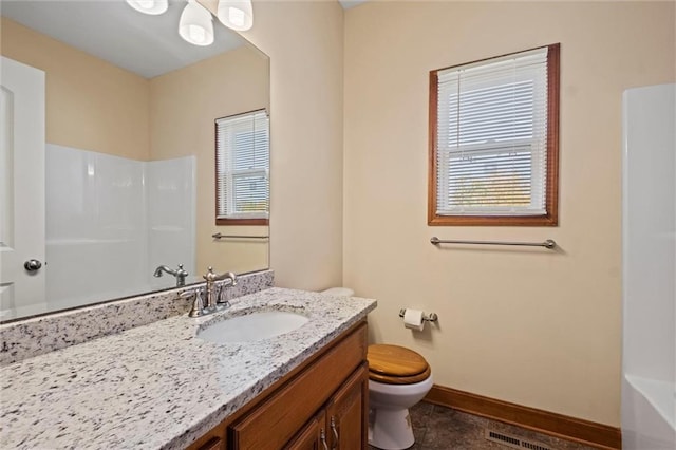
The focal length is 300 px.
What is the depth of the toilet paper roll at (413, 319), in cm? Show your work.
Endpoints: (413, 308), (413, 329)
Actual size: about 13.2 cm
Size in pixels = 329 - 308 = 21 px
Depth = focal length * actual size / size in pixels = 300 * 13.2 / 21 = 188.6 cm
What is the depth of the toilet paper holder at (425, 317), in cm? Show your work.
Endpoints: (398, 312), (438, 318)
Actual size: about 25.0 cm
Size in pixels = sqrt((438 - 398)^2 + (318 - 312)^2) = 40 px
Depth = focal length * actual size / size in pixels = 300 * 25.0 / 40 = 187.5 cm
